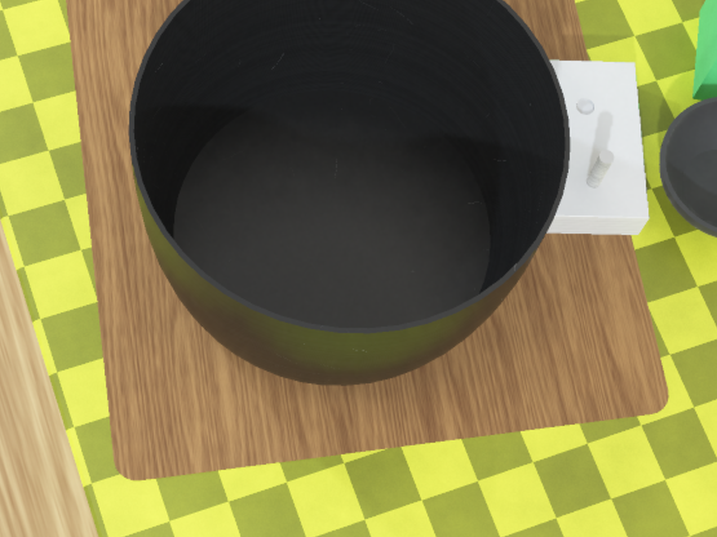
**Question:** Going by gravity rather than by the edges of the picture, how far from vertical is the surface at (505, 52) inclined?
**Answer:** About 1 degree

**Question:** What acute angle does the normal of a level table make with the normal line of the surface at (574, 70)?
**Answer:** About 0 degrees

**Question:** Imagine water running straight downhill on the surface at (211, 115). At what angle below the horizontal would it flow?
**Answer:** About 74 degrees

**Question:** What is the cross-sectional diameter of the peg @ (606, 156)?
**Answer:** About 8 mm

